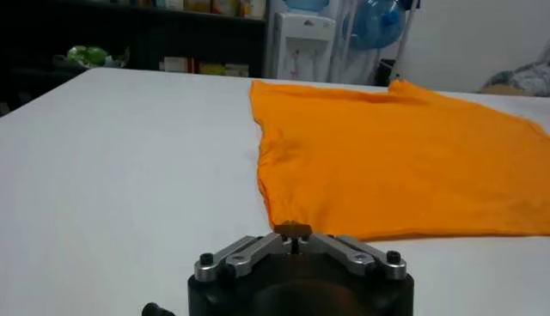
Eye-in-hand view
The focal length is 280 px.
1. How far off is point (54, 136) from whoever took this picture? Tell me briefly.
Somewhere near 13.5 in.
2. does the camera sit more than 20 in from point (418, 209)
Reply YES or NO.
NO
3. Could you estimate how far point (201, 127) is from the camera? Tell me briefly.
Approximately 15.7 in.
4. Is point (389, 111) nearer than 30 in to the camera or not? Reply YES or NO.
YES
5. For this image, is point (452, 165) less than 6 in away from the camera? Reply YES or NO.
NO
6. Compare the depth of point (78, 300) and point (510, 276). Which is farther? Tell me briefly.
Looks like point (510, 276).
